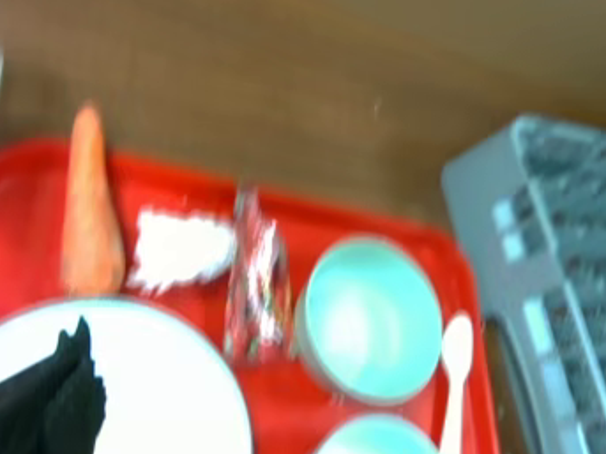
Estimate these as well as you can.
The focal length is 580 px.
Prompt: If a sheet slid horizontally across the camera's lens and covered the red snack wrapper before the carrot, which side did it come in from, left or right?
(A) left (B) right
Response: (B) right

Prompt: Which way would a fan aimed from the carrot at the red snack wrapper push the air, right or left as seen by the camera?
(A) right (B) left
Response: (A) right

